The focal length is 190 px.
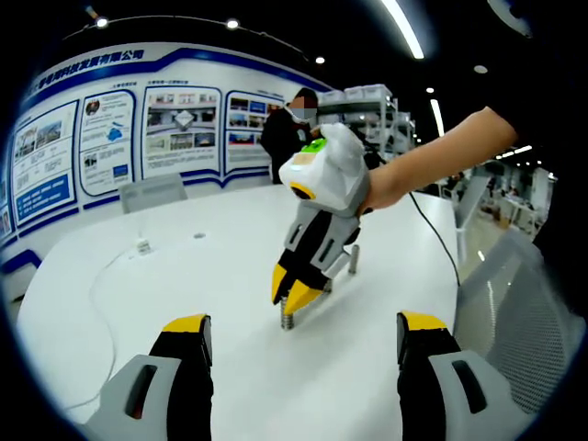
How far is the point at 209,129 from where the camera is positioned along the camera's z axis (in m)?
1.87

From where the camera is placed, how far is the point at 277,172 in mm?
1657

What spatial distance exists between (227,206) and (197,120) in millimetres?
1648

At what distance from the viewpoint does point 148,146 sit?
1.41 m

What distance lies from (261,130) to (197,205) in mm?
1970

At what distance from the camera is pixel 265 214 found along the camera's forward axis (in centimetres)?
70.8

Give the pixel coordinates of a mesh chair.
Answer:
(528, 322)

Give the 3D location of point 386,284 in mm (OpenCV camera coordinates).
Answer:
(157, 108, 322)

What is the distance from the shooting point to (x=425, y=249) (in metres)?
0.45

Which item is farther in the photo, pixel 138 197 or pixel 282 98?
pixel 282 98

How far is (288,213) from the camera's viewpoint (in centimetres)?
72.7

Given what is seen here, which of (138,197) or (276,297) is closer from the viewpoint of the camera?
(276,297)

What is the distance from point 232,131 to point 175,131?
29.09 inches

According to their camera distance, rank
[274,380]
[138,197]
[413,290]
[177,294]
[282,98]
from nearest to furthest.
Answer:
1. [274,380]
2. [177,294]
3. [413,290]
4. [138,197]
5. [282,98]

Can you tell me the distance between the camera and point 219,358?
0.17m

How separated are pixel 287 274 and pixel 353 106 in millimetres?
2789

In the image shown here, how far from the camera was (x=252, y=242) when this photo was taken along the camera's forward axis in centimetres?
48.2

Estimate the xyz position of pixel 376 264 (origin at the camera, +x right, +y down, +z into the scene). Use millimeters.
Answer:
(162, 83, 391)
